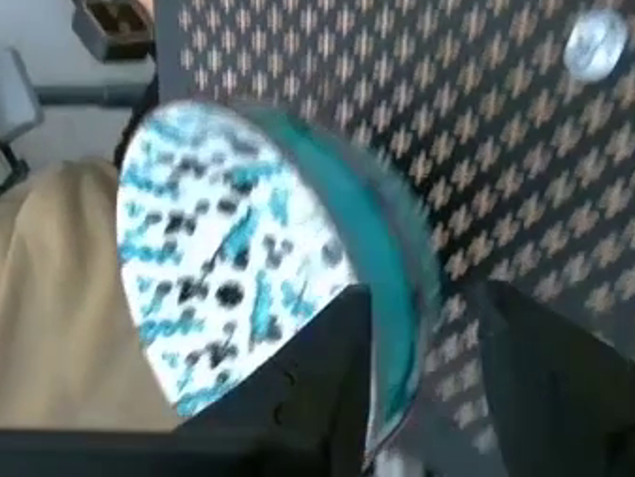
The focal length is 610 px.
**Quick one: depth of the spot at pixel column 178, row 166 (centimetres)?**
~20 centimetres.

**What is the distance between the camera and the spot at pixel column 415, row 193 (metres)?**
~0.22 metres.

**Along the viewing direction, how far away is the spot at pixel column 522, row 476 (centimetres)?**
~8 centimetres.

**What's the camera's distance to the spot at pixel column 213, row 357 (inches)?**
~9 inches.

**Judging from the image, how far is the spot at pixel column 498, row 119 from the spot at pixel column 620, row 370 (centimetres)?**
~13 centimetres.

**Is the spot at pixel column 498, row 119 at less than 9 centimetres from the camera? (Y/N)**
N.

